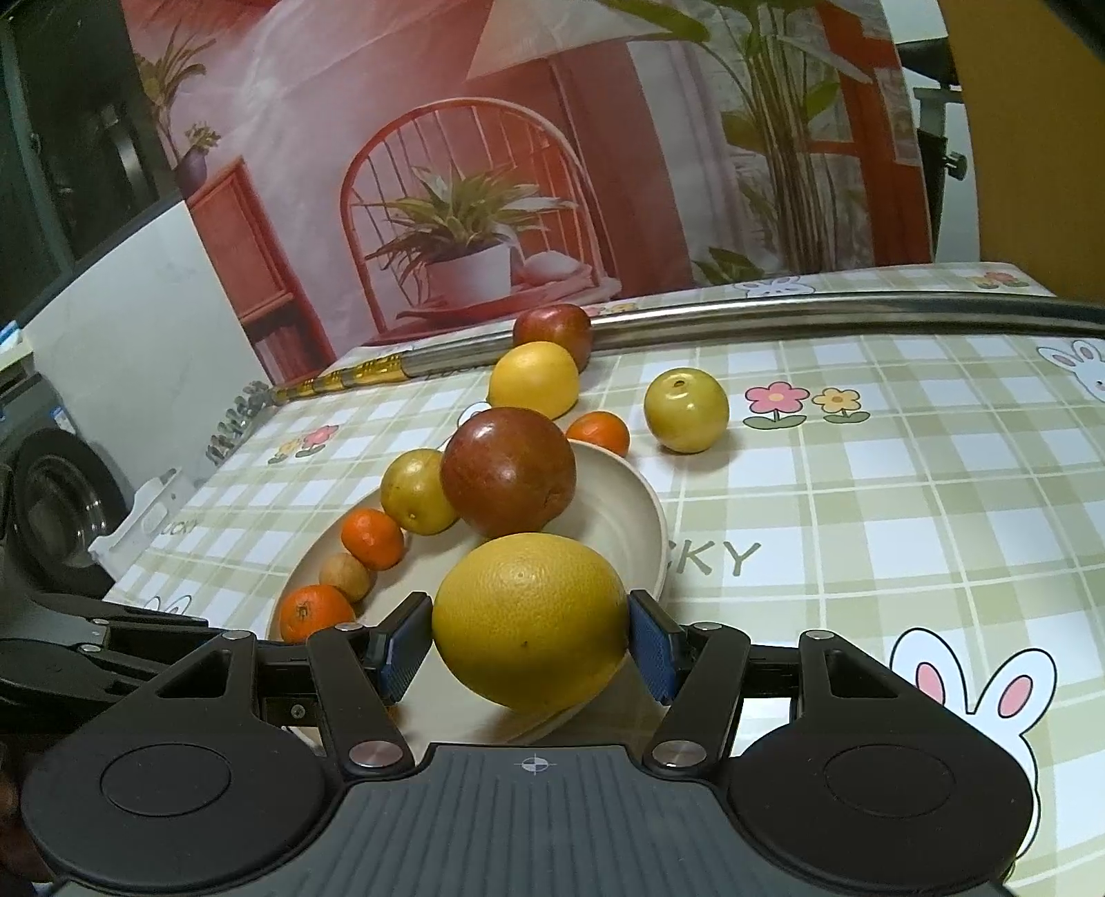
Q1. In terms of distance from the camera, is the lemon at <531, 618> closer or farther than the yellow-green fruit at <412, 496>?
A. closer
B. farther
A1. A

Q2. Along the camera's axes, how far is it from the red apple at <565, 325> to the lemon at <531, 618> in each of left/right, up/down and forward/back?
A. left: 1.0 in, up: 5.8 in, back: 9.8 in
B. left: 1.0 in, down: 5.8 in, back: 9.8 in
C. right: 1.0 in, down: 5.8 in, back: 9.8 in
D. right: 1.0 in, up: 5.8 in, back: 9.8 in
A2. B

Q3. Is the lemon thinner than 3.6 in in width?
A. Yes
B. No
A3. A

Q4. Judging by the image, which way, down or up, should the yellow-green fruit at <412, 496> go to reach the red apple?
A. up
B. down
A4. A

